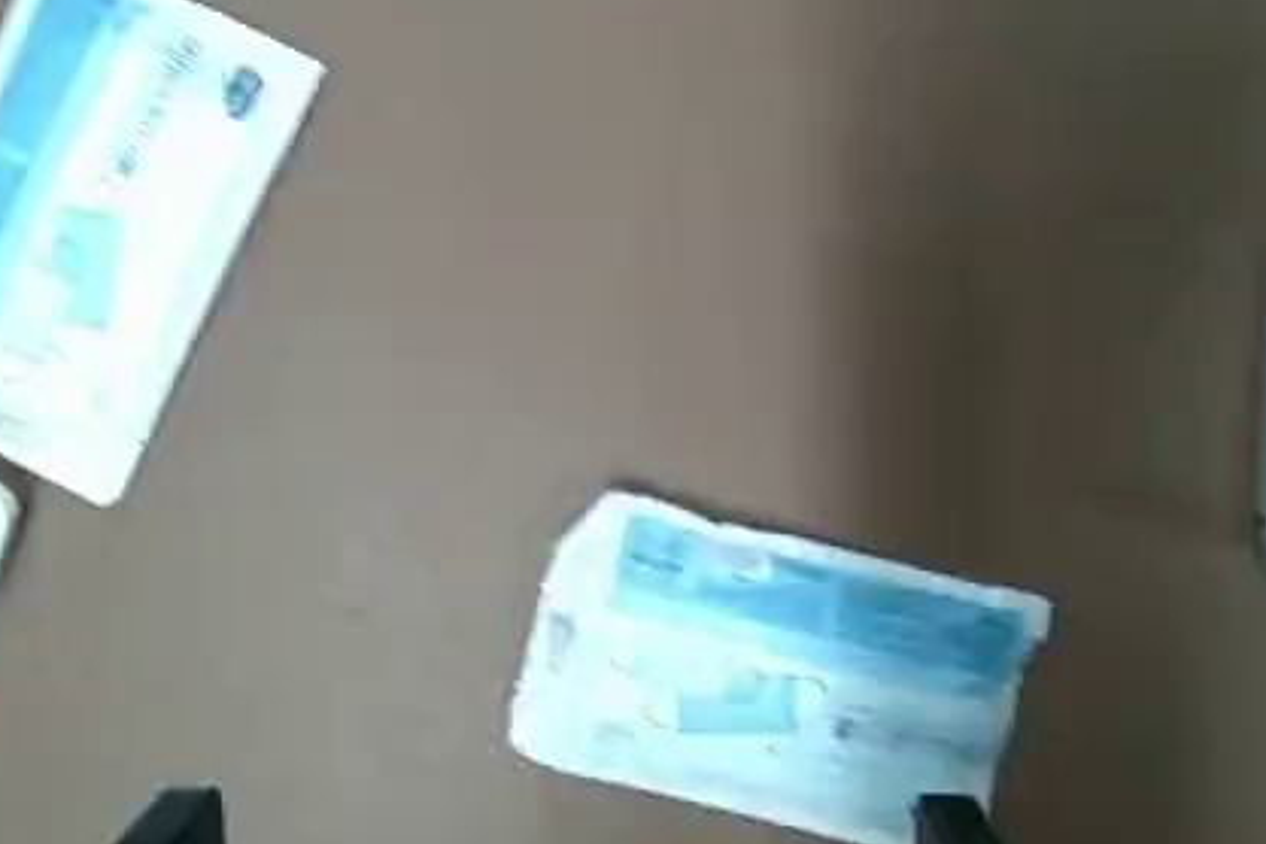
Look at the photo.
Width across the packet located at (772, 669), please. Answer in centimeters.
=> It's about 14.3 cm across.
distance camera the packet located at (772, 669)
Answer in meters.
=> 0.578 m.
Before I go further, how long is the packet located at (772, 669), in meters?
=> Roughly 0.243 m.
